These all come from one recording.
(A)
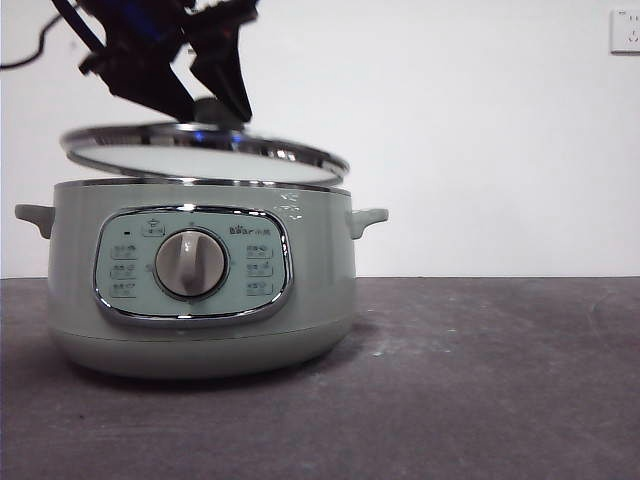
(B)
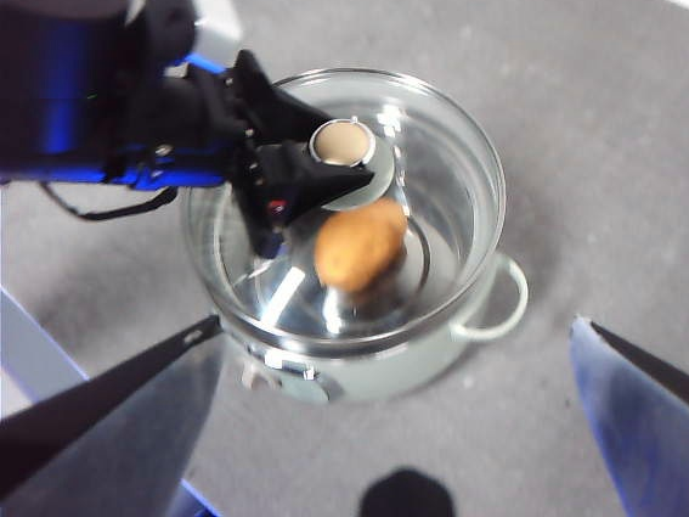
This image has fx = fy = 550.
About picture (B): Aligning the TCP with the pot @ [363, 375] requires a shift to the left.
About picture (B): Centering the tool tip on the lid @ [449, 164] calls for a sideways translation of 0.045 m right.
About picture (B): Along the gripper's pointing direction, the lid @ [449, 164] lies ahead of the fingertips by 0.334 m.
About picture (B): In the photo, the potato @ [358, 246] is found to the left of the gripper.
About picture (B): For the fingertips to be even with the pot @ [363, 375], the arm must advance 0.221 m.
